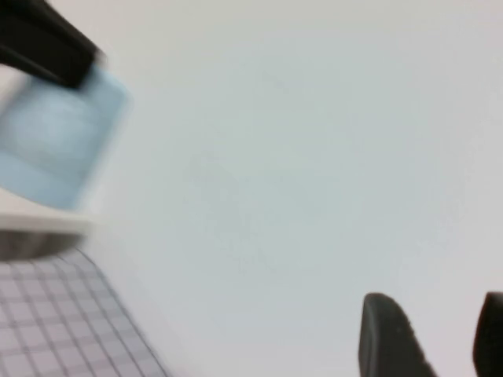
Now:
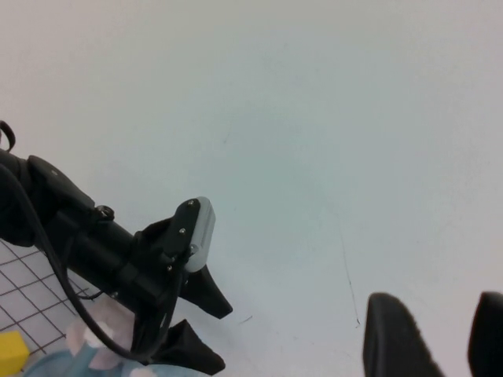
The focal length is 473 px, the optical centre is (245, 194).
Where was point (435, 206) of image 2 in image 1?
out of view
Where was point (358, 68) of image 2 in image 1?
[492, 232]
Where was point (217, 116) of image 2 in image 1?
[342, 257]
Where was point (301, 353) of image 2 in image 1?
out of view
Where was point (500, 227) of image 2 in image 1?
out of view
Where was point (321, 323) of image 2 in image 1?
out of view
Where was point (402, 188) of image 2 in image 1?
out of view
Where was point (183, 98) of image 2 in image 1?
[311, 236]
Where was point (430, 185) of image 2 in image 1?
out of view
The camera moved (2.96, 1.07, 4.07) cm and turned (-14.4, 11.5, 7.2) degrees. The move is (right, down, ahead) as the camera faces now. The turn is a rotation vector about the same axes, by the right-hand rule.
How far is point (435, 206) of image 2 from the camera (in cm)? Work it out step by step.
In image 1: out of view, so can't triangulate
Estimated depth: about 42.3 cm
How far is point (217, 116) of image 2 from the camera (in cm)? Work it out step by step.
In image 1: (342, 257)
Lens distortion: small
Corrected for the turn = (342, 257) rotated by (14.4, -11.5, -7.2) degrees = (245, 131)
Disparity in x = 245 - 217 = 28 px
Pixels from centre = 245 - 245 = 0 px
Depth = (focal length * move right - pixels from centre * move ahead) / disparity = (473 * 2.96 - 0 * 4.07) / 28 = (1400.08 - 0) / 28 = 1400.08 / 28 = 50.0 cm
